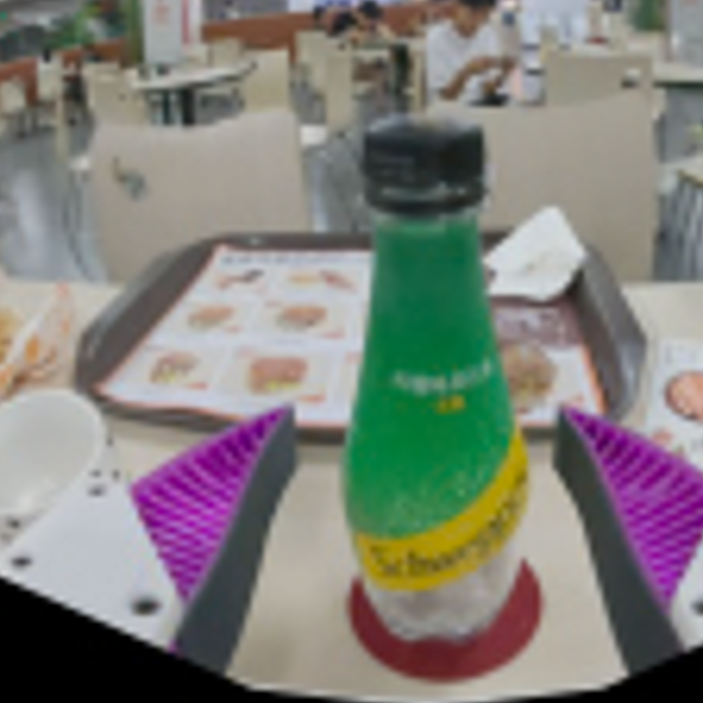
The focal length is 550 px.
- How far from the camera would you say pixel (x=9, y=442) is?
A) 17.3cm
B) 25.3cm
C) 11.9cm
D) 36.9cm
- B) 25.3cm
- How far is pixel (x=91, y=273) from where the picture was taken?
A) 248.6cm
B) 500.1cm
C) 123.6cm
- A) 248.6cm
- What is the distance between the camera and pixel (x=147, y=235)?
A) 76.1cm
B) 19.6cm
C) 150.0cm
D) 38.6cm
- A) 76.1cm
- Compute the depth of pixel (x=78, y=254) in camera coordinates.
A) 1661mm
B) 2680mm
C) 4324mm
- B) 2680mm
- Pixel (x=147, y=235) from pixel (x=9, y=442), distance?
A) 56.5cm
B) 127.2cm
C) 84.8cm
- A) 56.5cm
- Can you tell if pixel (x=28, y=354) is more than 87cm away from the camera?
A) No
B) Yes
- A) No
